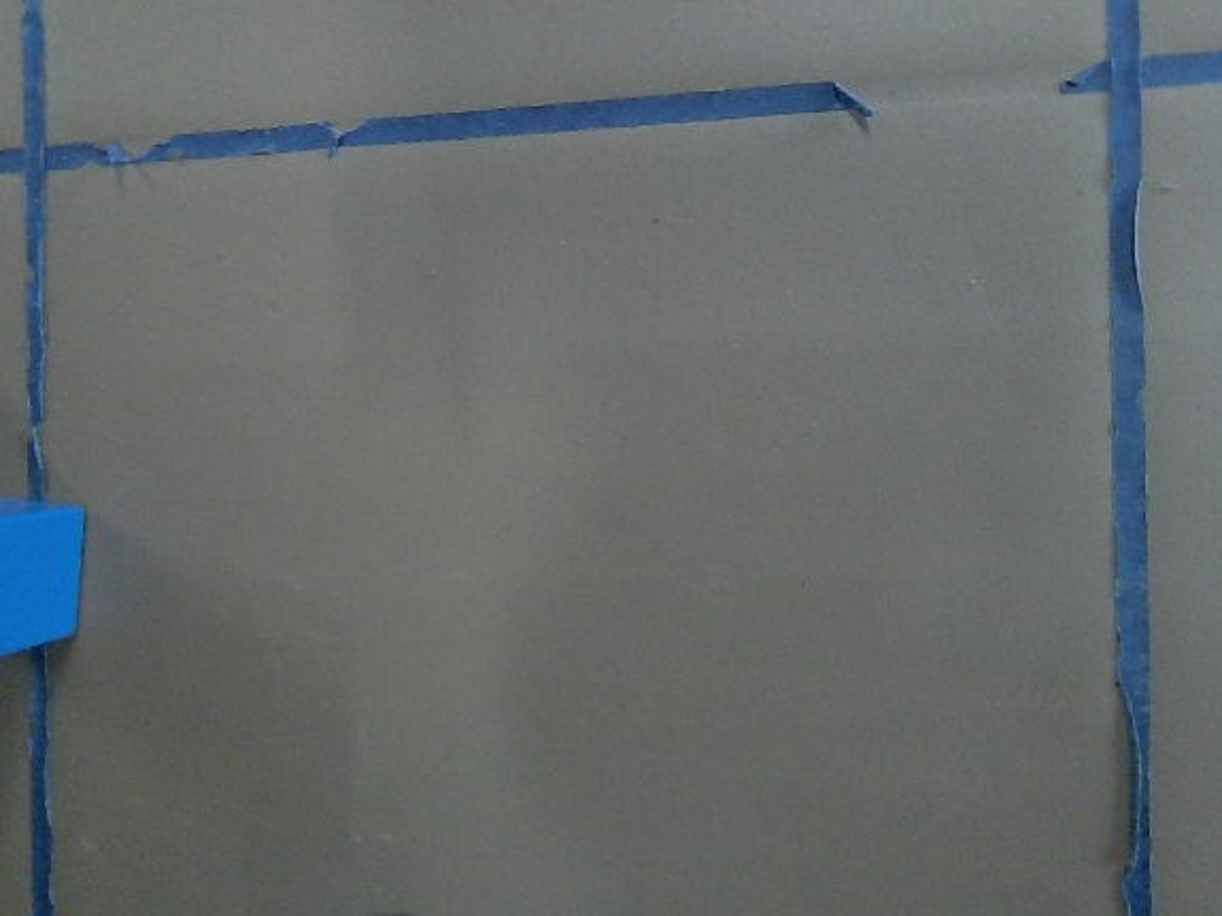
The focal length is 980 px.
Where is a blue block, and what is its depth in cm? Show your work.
Location: (22, 574)
Edges: (13, 650), (23, 502)
Apparent size = sqrt((23 - 13)^2 + (650 - 502)^2) = 148 px
Actual size: about 5.3 cm
Depth = focal length * actual size / apparent size = 980 * 5.3 / 148 = 35.1 cm
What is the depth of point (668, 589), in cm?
33.6
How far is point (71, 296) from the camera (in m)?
0.38
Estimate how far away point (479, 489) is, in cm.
34.8
